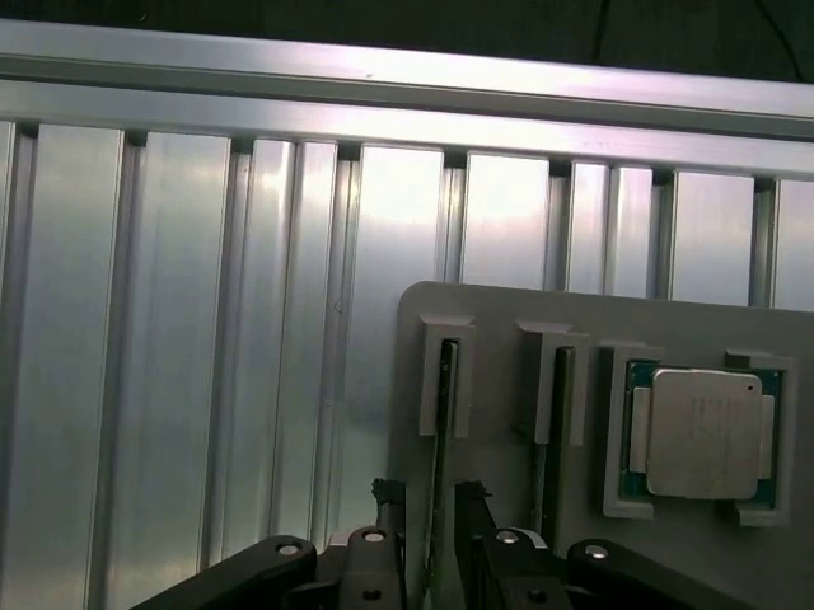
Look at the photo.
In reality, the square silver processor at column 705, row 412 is 3.8 cm wide.
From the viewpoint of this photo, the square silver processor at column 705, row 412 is 16.6 cm away.
